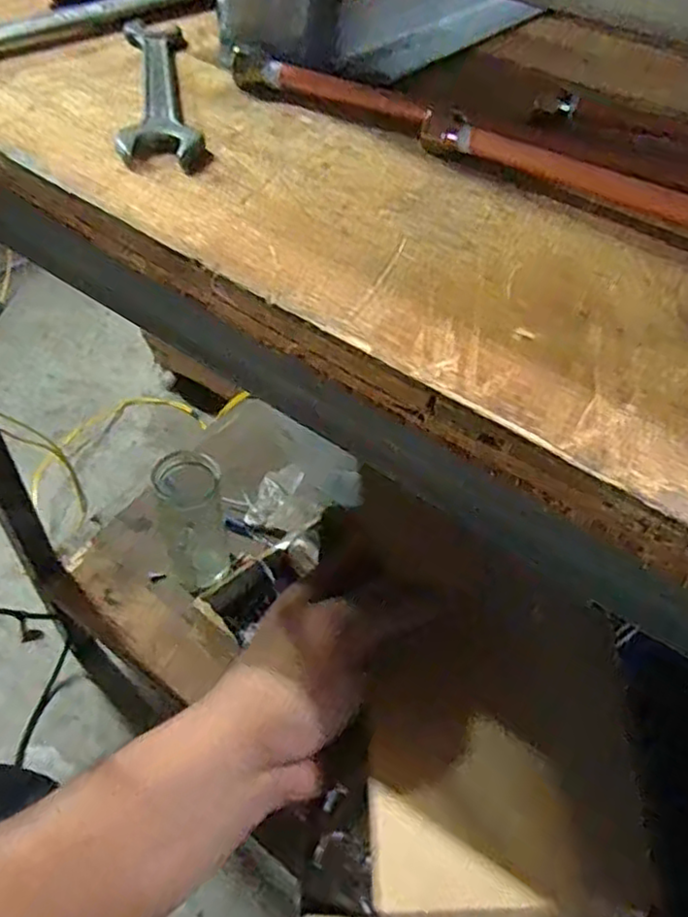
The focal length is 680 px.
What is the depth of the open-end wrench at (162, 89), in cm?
25.5
